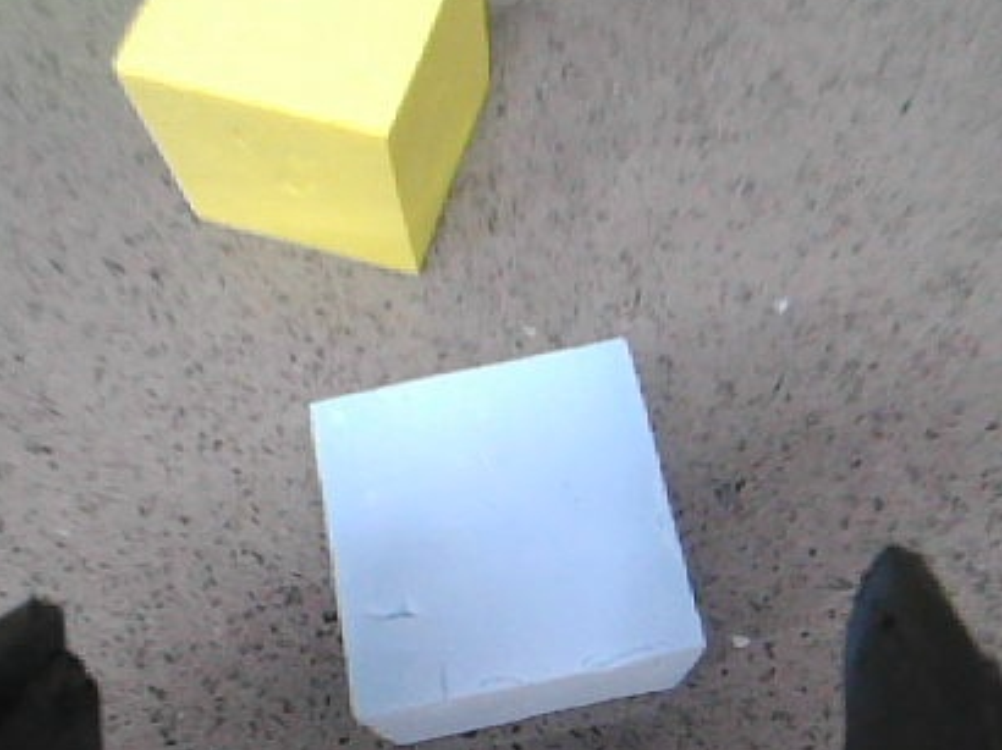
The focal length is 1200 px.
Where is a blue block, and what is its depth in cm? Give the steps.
Pixel: (509, 565)
Endpoints: (336, 577), (669, 508)
Apparent size = √((669 − 336)² + (577 − 508)²) = 340 px
Real size ≈ 5.9 cm
Distance from the camera = focal length × real size / apparent size = 1200 × 5.9 / 340 = 20.8 cm
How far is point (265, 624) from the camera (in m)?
0.27
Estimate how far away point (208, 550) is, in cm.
27.1
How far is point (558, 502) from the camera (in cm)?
21.0
